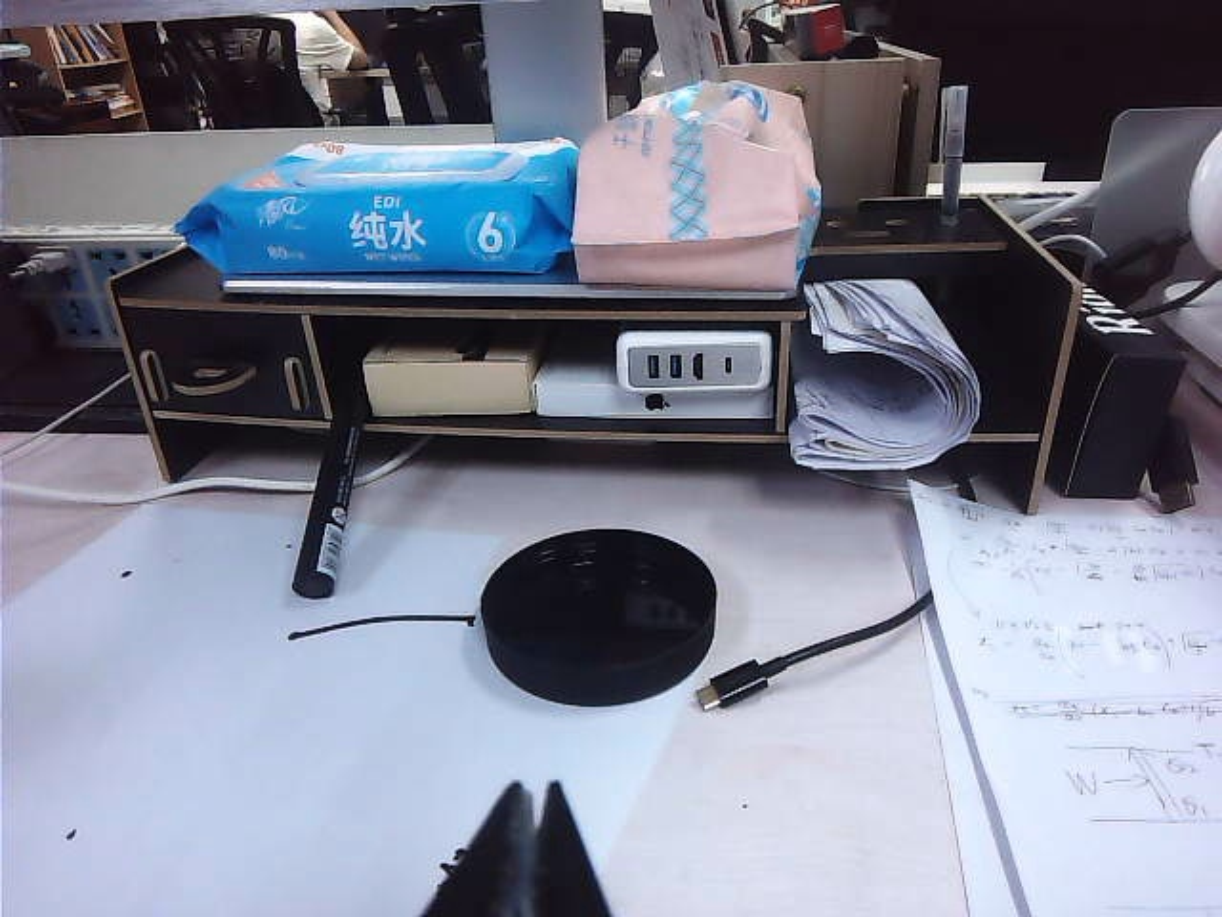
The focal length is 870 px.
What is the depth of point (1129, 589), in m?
0.386
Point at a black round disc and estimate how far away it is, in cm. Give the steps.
Pixel: (596, 616)
Endpoints: (482, 617), (715, 617)
Span in pixels = 715 - 482 = 233 px
True span ≈ 9.6 cm
Depth = focal length * true span / span in pixels = 870 * 9.6 / 233 = 35.8 cm
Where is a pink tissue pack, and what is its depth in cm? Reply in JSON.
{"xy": [697, 186], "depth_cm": 40.4}
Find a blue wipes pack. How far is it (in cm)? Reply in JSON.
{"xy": [333, 209], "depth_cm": 43.0}
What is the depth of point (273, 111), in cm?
335.5
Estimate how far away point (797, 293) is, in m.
0.428
